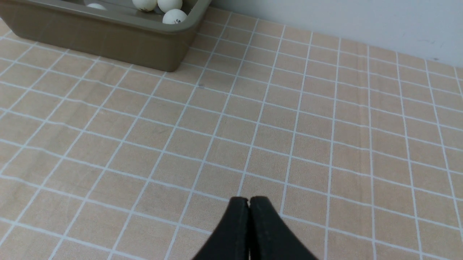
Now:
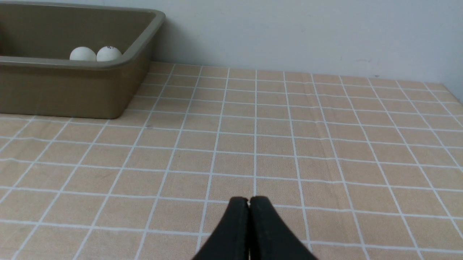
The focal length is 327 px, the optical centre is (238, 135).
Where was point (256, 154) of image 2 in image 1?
[295, 132]
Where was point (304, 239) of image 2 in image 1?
[323, 224]
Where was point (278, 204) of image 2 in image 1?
[307, 187]
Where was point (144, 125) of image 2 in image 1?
[197, 83]
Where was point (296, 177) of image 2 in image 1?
[328, 163]
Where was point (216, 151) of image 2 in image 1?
[259, 122]
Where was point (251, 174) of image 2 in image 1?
[288, 153]
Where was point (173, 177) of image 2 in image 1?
[218, 143]
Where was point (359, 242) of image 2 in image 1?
[370, 236]
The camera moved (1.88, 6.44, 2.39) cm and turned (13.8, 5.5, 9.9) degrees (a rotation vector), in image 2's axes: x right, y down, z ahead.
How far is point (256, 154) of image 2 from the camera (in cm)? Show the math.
Same point in image 1: (295, 132)
Lens distortion: small
Corrected for the turn = (295, 132) rotated by (-13.8, -5.5, -9.9) degrees = (270, 204)
Shift in y = 204 - 154 = 50 px
Pixels from centre = 204 - 135 = 69 px
Depth = (focal length * move down - pixels from centre * move ahead) / shift = (327 * 6.44 - 69 * 2.39) / 50 = (2105.88 - 164.91) / 50 = 1940.97 / 50 = 38.8 cm
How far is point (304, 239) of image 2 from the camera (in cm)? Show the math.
Same point in image 1: (323, 224)
Lens distortion: small
Corrected for the turn = (323, 224) rotated by (-13.8, -5.5, -9.9) degrees = (319, 298)
Shift in y = 298 - 239 = 59 px
Pixels from centre = 298 - 135 = 163 px
Depth = (focal length * move down - pixels from centre * move ahead) / shift = (327 * 6.44 - 163 * 2.39) / 59 = (2105.88 - 389.57) / 59 = 1716.31 / 59 = 29.1 cm
